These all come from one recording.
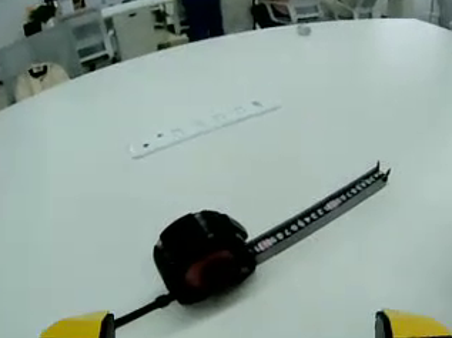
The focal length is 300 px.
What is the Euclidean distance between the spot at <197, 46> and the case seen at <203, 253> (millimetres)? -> 895mm
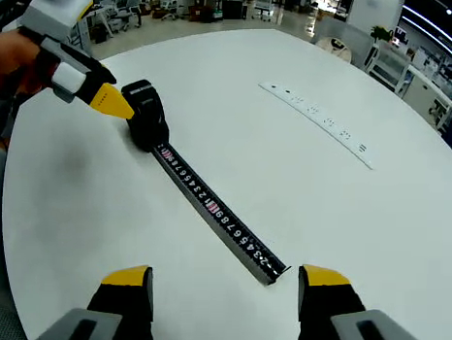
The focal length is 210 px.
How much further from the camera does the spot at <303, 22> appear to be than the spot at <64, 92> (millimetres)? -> 3984mm
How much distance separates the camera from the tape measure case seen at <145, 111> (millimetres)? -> 238mm
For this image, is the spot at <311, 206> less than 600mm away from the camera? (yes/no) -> Yes
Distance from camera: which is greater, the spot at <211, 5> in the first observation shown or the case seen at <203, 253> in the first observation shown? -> The spot at <211, 5> in the first observation shown
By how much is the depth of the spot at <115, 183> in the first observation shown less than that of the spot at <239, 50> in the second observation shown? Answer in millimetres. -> 127mm
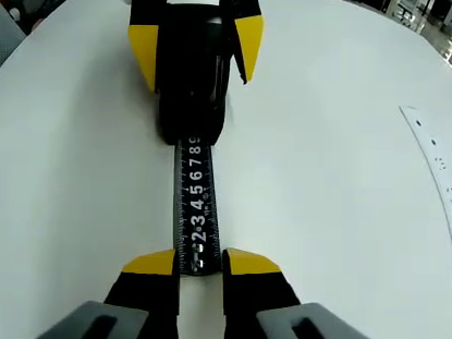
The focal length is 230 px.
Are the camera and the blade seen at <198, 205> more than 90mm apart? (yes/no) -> Yes
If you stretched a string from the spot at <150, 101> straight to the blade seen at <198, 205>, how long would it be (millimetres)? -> 105mm
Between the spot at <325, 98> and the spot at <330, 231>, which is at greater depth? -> The spot at <325, 98>
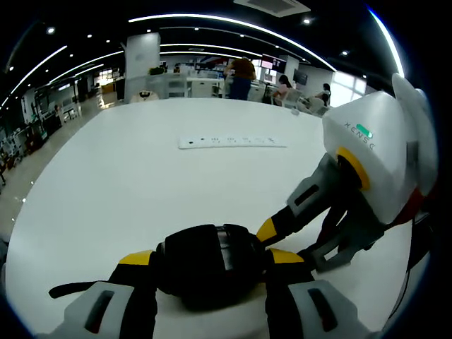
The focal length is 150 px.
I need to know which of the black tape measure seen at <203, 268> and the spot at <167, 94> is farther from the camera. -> The spot at <167, 94>
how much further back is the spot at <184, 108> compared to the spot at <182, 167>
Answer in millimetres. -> 312mm
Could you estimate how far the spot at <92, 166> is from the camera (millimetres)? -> 247mm
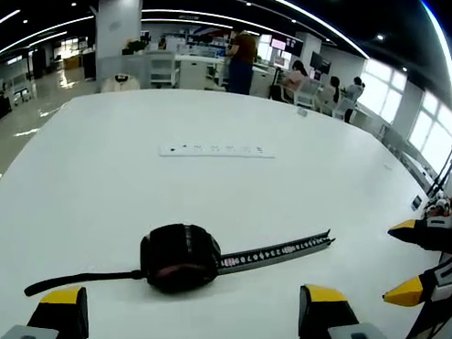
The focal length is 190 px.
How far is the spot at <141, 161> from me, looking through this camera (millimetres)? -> 381mm
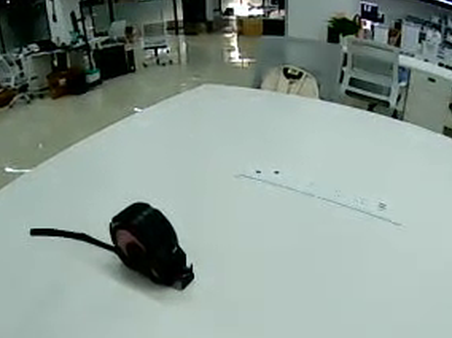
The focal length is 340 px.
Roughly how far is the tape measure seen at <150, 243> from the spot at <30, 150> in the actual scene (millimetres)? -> 3002mm
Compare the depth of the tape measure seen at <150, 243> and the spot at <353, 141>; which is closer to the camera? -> The tape measure seen at <150, 243>
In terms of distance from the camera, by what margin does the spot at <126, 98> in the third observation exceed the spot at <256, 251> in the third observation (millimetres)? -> 47mm
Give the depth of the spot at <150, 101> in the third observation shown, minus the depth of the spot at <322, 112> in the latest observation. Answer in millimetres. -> -785mm
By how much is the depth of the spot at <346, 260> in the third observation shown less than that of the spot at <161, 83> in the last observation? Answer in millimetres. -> 4270mm
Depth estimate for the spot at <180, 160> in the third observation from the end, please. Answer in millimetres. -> 289mm
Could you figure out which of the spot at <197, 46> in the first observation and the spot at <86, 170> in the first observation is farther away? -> The spot at <197, 46> in the first observation
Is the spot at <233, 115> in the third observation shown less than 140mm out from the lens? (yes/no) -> No
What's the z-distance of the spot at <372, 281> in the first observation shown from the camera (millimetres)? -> 270mm
